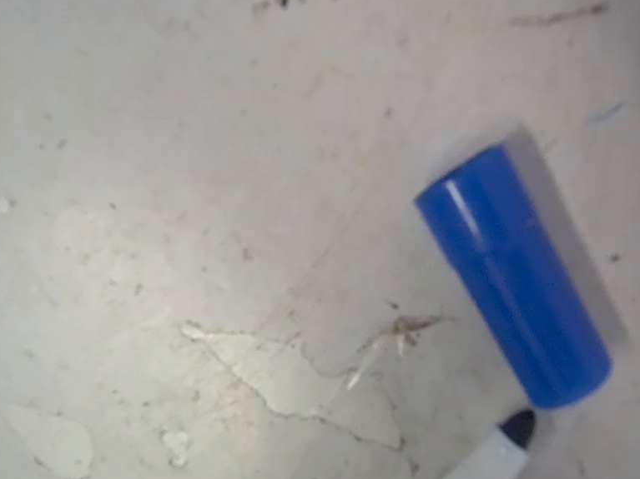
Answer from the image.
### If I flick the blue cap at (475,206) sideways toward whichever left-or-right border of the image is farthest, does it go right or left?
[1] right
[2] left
2

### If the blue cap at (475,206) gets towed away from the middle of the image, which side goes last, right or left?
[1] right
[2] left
2

